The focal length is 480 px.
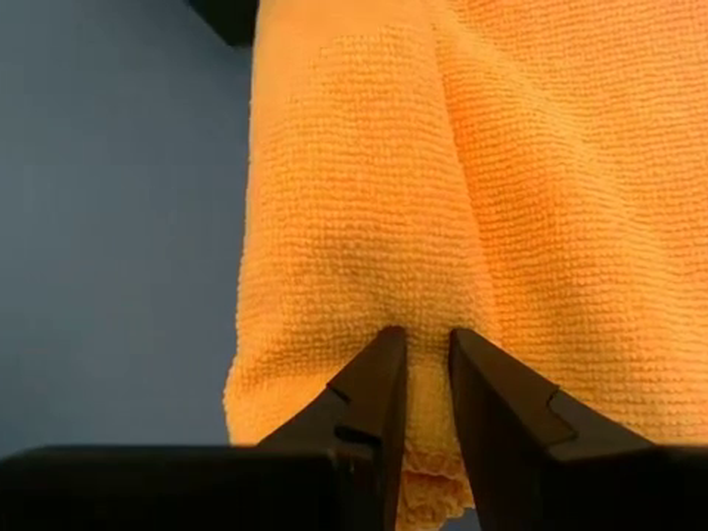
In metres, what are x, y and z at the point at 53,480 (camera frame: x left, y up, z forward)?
(0.022, -0.016, 0.036)

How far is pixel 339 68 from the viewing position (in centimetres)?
11.5

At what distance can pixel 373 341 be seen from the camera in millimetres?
97

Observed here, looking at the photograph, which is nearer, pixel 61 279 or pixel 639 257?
pixel 639 257

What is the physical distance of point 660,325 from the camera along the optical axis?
0.106 metres

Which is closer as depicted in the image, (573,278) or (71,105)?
(573,278)

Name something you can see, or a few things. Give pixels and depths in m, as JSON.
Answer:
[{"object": "roll", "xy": [421, 319], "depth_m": 0.104}]

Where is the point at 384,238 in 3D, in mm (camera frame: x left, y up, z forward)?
(-7, 6, 105)

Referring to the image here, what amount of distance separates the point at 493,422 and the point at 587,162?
8.0 centimetres

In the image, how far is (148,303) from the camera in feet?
0.505

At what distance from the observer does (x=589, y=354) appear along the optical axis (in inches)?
4.20

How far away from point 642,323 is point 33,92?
9.21 inches

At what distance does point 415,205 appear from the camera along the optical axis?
0.350ft

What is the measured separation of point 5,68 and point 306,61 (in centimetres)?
16.9

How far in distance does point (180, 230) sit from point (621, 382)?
0.435ft

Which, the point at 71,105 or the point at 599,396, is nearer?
the point at 599,396

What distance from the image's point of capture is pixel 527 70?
0.441ft

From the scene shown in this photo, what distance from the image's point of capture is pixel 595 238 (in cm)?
11.2
